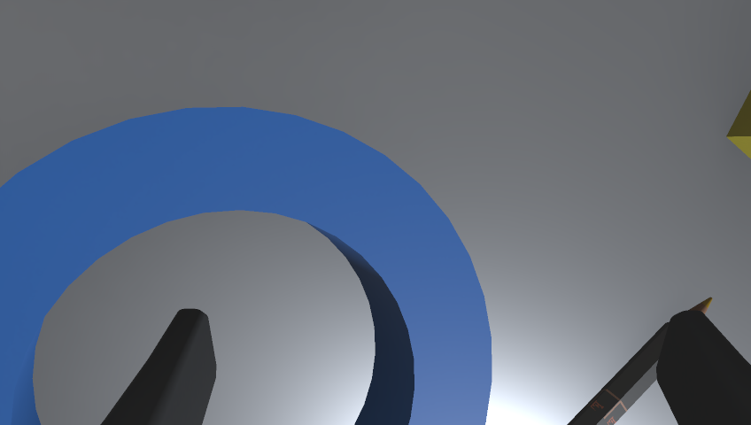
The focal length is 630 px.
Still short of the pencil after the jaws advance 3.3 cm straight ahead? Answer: yes
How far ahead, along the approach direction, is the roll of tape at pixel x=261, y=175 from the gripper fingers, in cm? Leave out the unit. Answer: 1.8
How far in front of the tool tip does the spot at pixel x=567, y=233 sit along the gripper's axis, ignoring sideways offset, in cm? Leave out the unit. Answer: 6.1
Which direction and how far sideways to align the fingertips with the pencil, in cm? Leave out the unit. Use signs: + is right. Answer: +6.0
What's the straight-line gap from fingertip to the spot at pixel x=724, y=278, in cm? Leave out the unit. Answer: 12.9
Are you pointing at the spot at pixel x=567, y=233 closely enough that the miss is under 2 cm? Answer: no
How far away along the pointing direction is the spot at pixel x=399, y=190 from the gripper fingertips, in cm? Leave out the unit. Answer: 2.6
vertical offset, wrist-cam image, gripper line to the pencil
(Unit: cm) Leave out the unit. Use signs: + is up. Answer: -5.3
